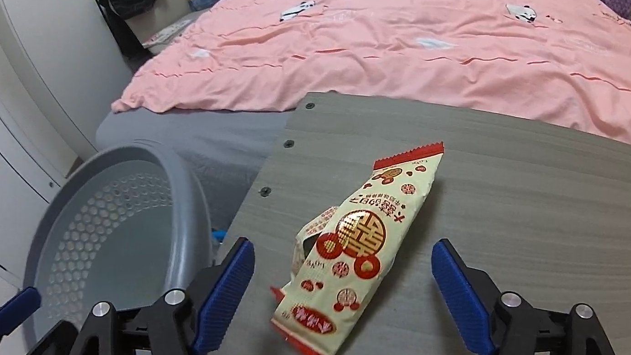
right or left: where does the crinkled foil snack bag at (334, 284) have to go to get to the grey perforated bin at (126, 232)? -> left
Is the crinkled foil snack bag at (334, 284) too wide for the jaws at an opening of 26 millimetres? -> yes
I need the pink cover at (410, 18) at the grey perforated bin at (126, 232). Do I move it left or right in the picture? -> left
Compared to the pink cover at (410, 18), which way vertically is the grey perforated bin at (126, 232) in the image, down or up? -> down
